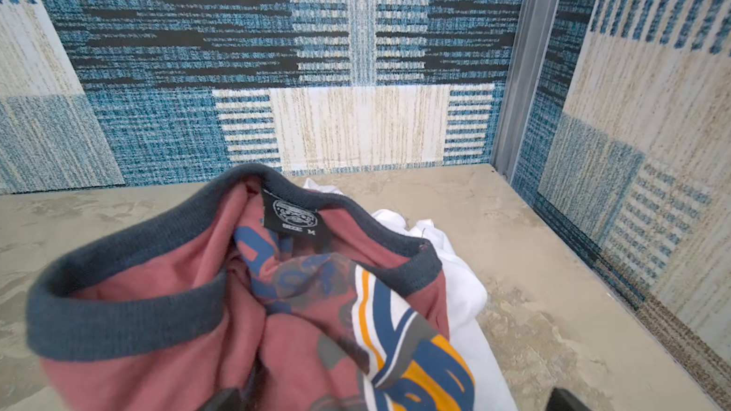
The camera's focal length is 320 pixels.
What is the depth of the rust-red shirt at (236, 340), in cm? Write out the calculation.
Actual size ≈ 12.9 cm
Endpoints: (26, 340), (449, 340)
Size in the image = 449 − 26 = 423 px
Depth = focal length × actual size / size in the image = 320 × 12.9 / 423 = 9.8 cm
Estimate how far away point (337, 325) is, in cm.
12.8
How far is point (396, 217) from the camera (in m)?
0.342
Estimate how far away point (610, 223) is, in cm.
35.7
